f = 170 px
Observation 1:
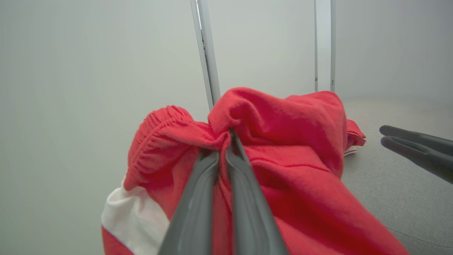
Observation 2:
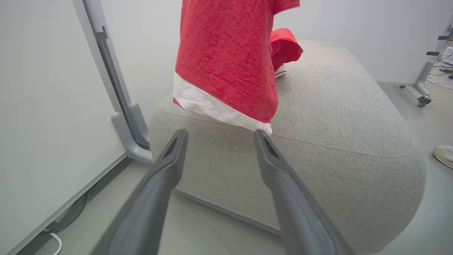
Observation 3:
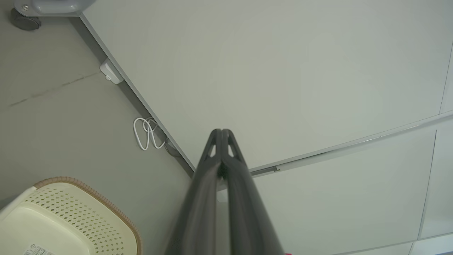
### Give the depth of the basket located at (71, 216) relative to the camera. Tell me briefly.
The camera is 39.8 cm from the basket located at (71, 216).

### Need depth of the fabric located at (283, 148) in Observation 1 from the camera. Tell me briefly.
Close to 10.0 cm.

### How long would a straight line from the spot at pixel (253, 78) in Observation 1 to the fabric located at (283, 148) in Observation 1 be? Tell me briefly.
Somewhere around 88.6 cm.

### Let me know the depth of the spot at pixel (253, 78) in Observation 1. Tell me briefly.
94.2 cm, roughly.

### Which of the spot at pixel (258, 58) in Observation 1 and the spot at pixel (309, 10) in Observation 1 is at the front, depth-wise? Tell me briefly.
It looks like the spot at pixel (258, 58) in Observation 1 is nearer.

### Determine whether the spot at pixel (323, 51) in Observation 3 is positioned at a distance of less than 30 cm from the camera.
no

